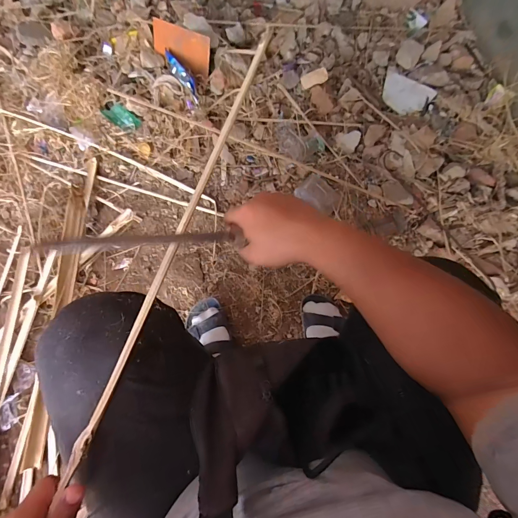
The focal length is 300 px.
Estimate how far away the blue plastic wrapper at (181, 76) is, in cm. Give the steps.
Opposite edges: (167, 49), (197, 107)
True span ≈ 19.4 cm
Apparent span = √((197 - 167)² + (107 - 49)²) = 65 px
Distance = focal length · true span / apparent span = 300 · 19.4 / 65 = 89.5 cm
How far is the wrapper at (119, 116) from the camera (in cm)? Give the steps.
Opposite edges: (107, 106), (137, 129)
True span ≈ 11.4 cm
Apparent span = √((137 - 107)² + (129 - 106)²) = 38 px
Distance = focal length · true span / apparent span = 300 · 11.4 / 38 = 90.0 cm
